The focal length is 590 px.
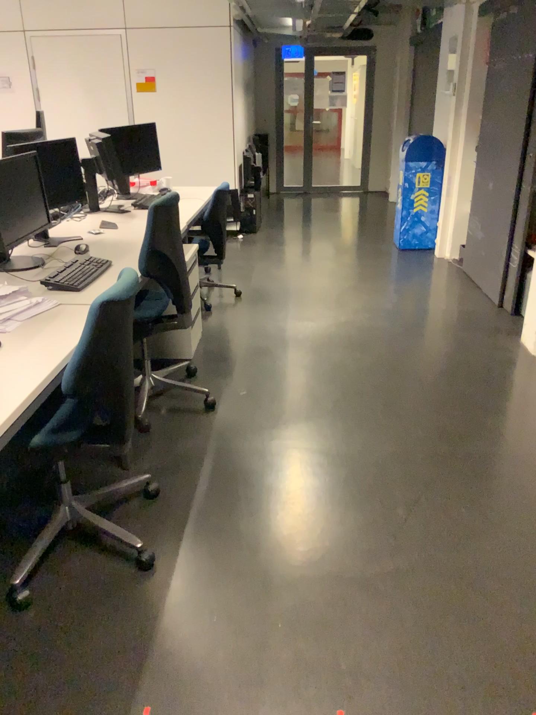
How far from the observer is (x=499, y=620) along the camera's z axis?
178 centimetres

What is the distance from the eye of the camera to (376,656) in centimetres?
167

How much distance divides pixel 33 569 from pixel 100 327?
871 mm

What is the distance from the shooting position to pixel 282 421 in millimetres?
2885

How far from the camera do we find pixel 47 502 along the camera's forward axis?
2236mm

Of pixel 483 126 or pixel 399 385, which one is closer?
pixel 399 385

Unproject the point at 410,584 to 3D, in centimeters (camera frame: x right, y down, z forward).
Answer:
(46, 76, 191)

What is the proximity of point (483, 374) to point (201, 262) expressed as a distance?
220 centimetres

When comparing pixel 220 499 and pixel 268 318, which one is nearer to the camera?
pixel 220 499

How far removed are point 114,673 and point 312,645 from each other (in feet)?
1.83

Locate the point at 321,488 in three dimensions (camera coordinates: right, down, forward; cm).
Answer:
(22, 56, 239)

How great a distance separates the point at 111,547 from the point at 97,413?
1.64 feet

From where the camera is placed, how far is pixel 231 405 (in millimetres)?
3053

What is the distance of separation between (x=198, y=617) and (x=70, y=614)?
15.6 inches

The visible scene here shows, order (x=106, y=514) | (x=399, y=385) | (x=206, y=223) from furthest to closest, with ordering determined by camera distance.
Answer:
(x=206, y=223) → (x=399, y=385) → (x=106, y=514)

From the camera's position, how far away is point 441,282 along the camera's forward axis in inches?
196

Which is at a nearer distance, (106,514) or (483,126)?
(106,514)

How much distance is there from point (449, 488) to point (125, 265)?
70.0 inches

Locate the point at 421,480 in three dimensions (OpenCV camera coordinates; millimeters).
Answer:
(634, 536, 2428)

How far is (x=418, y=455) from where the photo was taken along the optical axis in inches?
102

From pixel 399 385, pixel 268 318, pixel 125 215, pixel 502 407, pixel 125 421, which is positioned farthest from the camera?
pixel 268 318

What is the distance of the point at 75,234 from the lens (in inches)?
132

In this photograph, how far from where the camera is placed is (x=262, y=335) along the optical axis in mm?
3904
